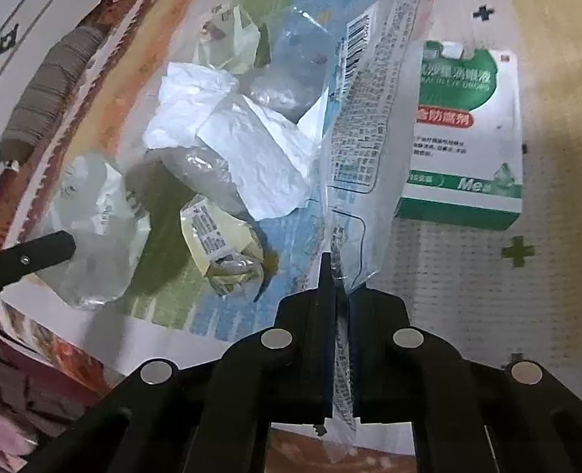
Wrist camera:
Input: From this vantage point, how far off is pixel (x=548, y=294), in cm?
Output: ~14.2 centimetres
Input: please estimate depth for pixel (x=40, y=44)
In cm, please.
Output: ~86.3 centimetres
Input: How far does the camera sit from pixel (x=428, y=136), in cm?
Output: ~16.5 centimetres
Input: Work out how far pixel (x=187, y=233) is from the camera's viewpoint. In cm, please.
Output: ~25.0 centimetres
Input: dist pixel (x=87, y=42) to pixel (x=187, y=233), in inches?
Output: ~30.9 inches
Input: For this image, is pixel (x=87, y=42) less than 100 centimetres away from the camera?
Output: yes
